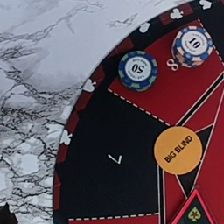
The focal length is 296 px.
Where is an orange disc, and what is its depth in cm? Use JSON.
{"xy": [177, 151], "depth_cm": 28.5}
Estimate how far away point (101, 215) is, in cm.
26.3
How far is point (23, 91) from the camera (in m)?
0.306
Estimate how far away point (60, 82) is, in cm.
31.1
